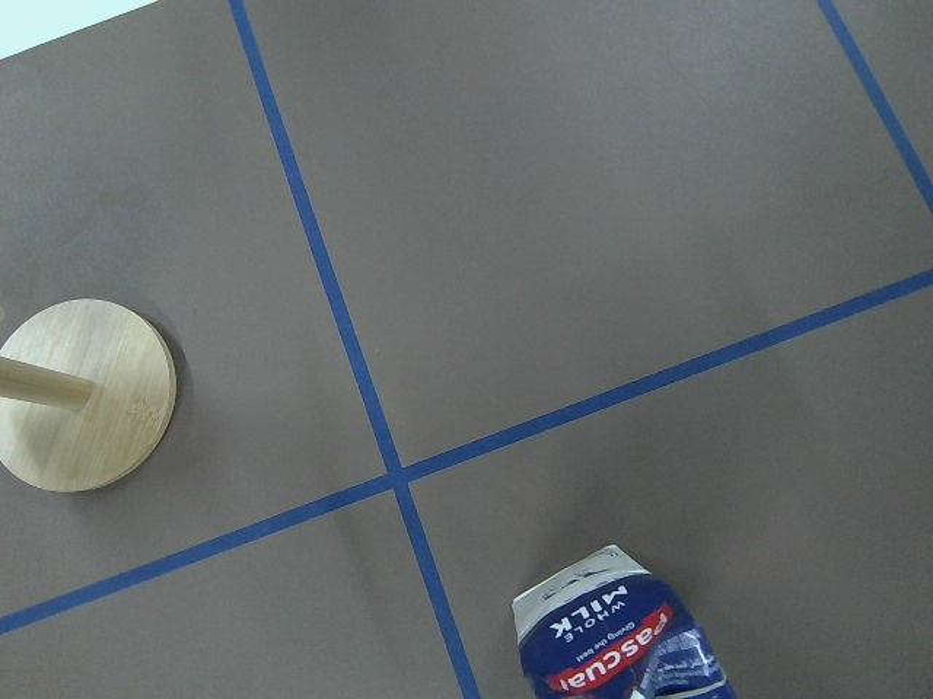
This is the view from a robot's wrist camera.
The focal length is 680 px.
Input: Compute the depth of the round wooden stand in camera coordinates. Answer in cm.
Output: 43.9 cm
